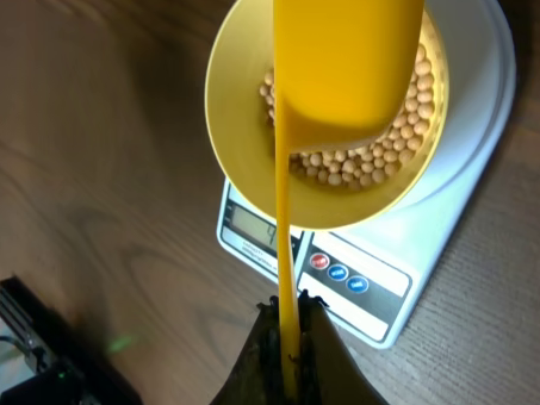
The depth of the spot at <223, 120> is 0.21 m.
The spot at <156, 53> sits 0.34 m from the camera.
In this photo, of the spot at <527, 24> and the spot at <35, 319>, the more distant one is the spot at <35, 319>.
